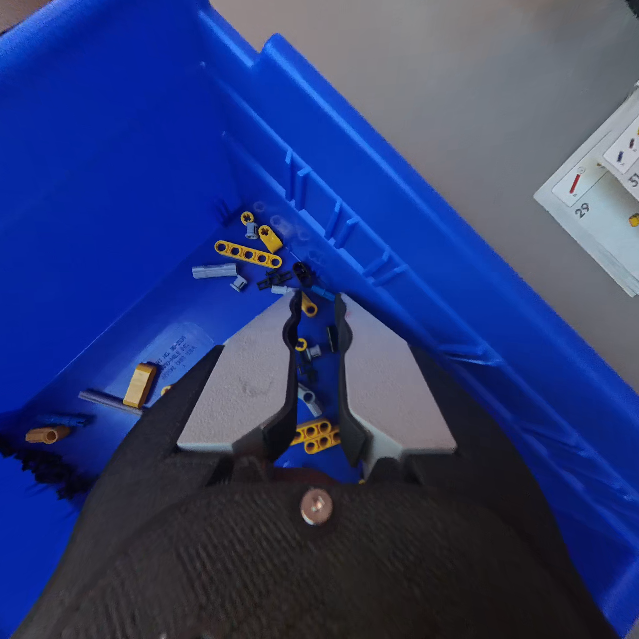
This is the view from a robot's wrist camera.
Between the spot at pixel (21, 581) and the small blue pin seen at (323, 293), how far is it (cm)?
18.2cm
how far between the blue bin seen at (138, 138) and the yellow five-hole beam seen at (248, 254)
Give it in cm.
7.4cm
For this image, determine the depth of the booklet seen at (601, 193). Give it in cm.
18.3cm
Is the blue bin seen at (138, 138) nearer the camera than the yellow five-hole beam seen at (248, 254), or is it the reverse?
The blue bin
The grey connector seen at (214, 271) — depth (cm)?
15.2cm
how far between the grey connector seen at (214, 271) and the spot at pixel (495, 204)
Give it in cm.
18.8cm
